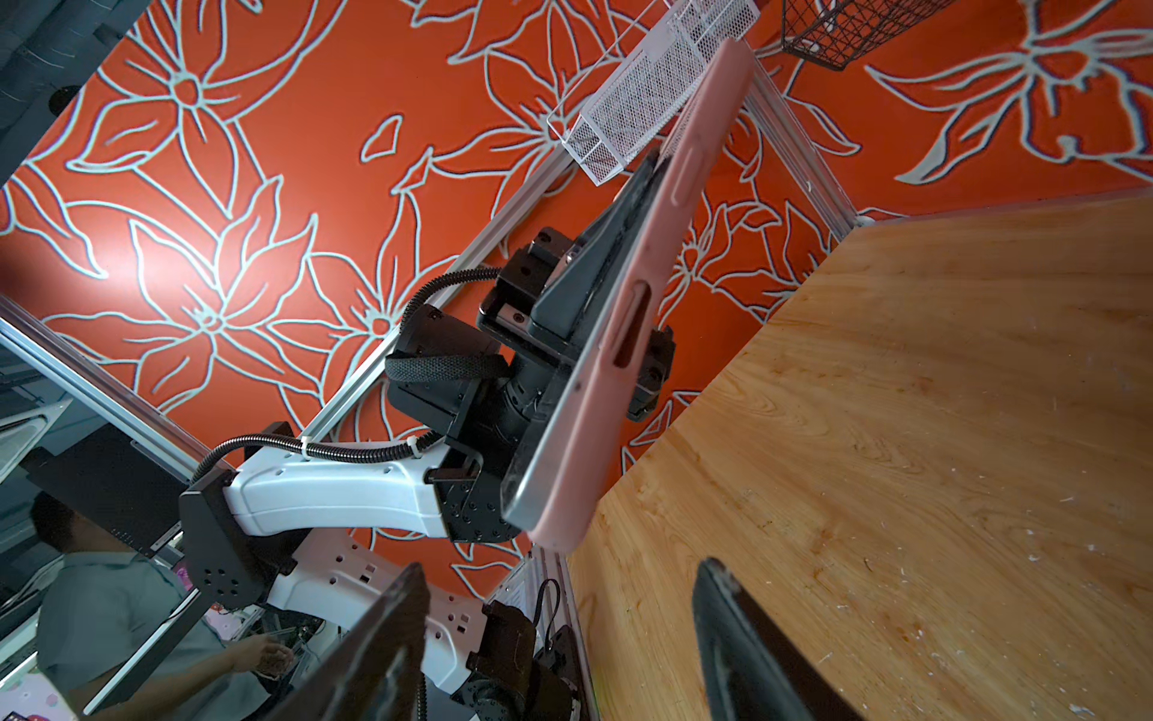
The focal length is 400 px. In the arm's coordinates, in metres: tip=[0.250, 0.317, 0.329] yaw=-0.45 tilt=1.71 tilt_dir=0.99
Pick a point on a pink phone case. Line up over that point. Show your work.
Pink phone case: pixel (598, 394)
Where the gripper would land: (558, 579)
Offset right in the picture ≈ 0.035 m
Offset up in the picture ≈ 0.009 m
Picture right, in the arm's axes = (cos(yaw), sin(yaw)) = (cos(-0.45), sin(-0.45)) = (0.900, -0.435)
Picture up, in the arm's axes = (-sin(yaw), cos(yaw)) = (0.435, 0.900)
Move = offset right × picture right + offset up × picture up = 0.035 × (0.900, -0.435) + 0.009 × (0.435, 0.900) = (0.035, -0.007) m
New position = tip + move = (0.250, 0.317) + (0.035, -0.007) = (0.285, 0.310) m
Distance to move = √(0.035² + (-0.007)²) = 0.036 m
Lined up before moving (within 0.02 m)? 0.036 ≥ 0.02, so no
